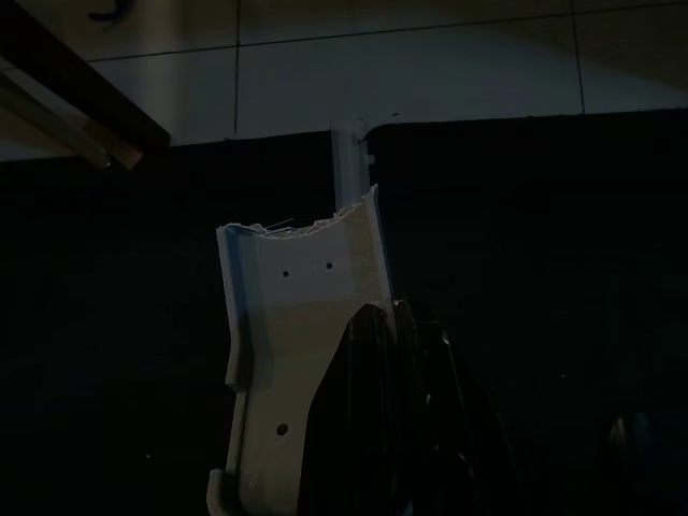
**Question:** Not the pixel distance, the real one: how far is point (113,60) from point (208,126)? Report lengths in centimetres. Leave out the unit.
**Answer:** 26

**Question:** Point (208,126) and point (341,297): which one is nearer to the camera?
**Answer:** point (341,297)

**Question:** Give me the range from the camera to point (307,305). Report lengths in centimetres. Leave out the unit.
**Answer:** 14

